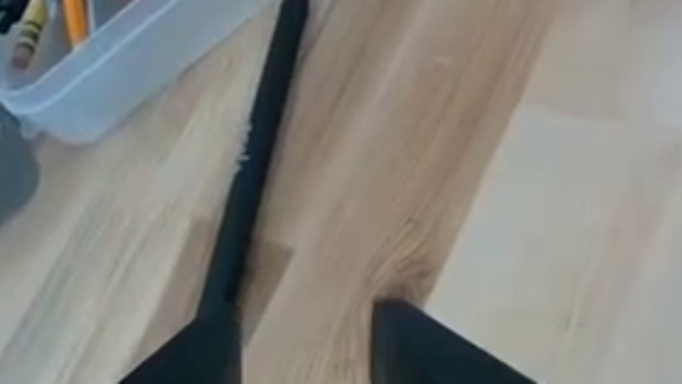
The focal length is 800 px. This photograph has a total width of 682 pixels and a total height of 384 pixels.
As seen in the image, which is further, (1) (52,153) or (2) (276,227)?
(1) (52,153)

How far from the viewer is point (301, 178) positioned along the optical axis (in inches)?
9.58

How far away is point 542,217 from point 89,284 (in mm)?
143

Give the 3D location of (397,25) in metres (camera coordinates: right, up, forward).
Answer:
(0.017, 0.053, 0.260)

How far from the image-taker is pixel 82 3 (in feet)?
0.97

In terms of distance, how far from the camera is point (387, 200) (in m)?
0.23

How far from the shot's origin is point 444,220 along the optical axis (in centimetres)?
21.8

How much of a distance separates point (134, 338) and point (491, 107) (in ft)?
0.41

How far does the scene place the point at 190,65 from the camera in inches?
11.14

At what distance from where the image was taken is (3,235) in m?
0.28

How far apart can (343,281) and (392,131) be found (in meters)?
0.05

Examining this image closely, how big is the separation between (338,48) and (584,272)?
0.365 feet

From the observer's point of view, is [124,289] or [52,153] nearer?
[124,289]

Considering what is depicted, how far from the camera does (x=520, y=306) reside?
198 millimetres

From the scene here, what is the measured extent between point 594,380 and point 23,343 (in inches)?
6.90

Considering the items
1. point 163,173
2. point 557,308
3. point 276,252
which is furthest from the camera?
point 163,173

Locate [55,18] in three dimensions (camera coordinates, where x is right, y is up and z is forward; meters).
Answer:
(-0.113, 0.069, 0.304)

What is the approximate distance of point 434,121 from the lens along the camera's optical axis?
23.6 centimetres

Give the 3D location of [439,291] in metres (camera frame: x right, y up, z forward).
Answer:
(0.024, -0.026, 0.208)

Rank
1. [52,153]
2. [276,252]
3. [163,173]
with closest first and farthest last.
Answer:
1. [276,252]
2. [163,173]
3. [52,153]

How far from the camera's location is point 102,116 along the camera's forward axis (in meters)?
0.27

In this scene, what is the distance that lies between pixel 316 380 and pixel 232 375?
126 mm

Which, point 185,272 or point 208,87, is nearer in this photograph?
point 185,272
